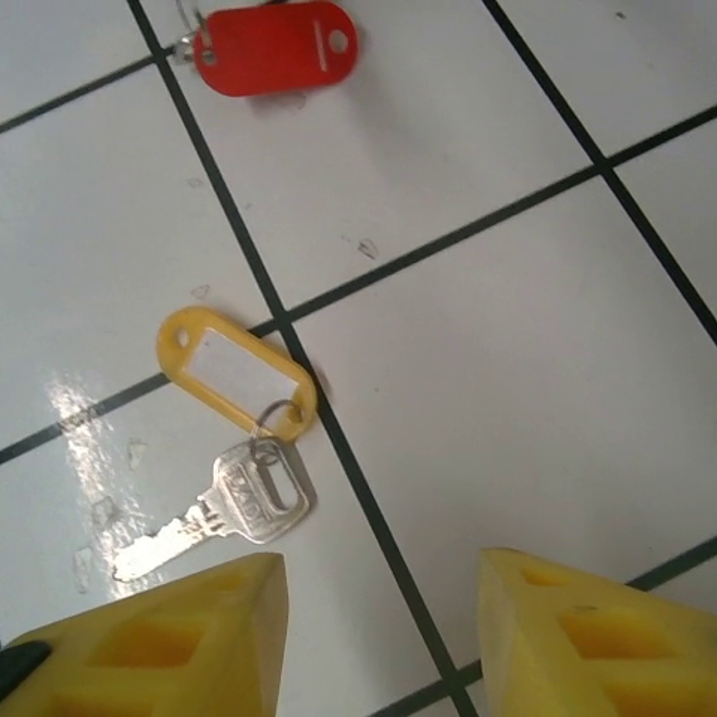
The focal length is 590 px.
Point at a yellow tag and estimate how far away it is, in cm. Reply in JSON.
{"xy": [235, 372], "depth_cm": 15.8}
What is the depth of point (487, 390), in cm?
15.3
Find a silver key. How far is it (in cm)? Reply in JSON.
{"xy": [232, 513], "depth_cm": 15.0}
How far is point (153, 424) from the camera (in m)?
0.157
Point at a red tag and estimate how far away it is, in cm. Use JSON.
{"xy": [275, 47], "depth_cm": 17.3}
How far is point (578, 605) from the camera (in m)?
0.071
